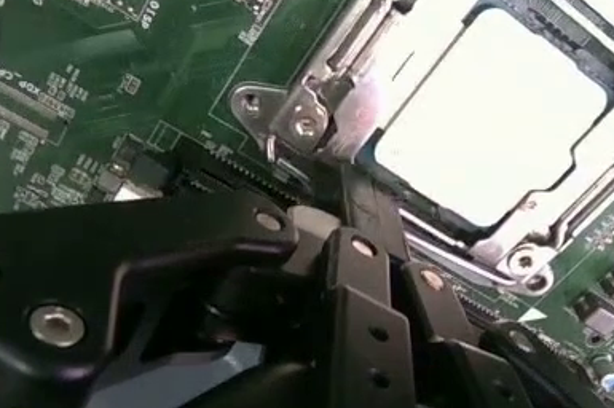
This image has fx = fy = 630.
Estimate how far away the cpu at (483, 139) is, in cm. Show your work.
Real size ≈ 4.4 cm
Edge pixels: (435, 200), (557, 48)
Apparent size = sqrt((557 - 435)^2 + (200 - 48)^2) = 195 px
Depth = focal length * real size / apparent size = 630 * 4.4 / 195 = 14.2 cm
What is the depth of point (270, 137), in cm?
15.0
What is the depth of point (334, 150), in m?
0.15
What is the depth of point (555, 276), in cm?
18.0
